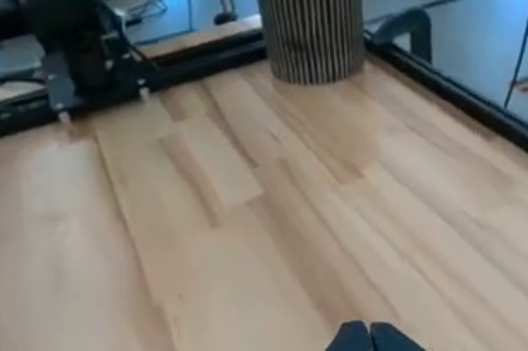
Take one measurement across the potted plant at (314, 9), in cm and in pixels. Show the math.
Actual size ≈ 12.7 cm
Edge pixels: (260, 9), (362, 9)
Apparent size = 362 - 260 = 102 px
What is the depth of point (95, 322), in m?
0.45
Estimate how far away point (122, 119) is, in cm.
71.0
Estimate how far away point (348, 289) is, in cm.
44.7
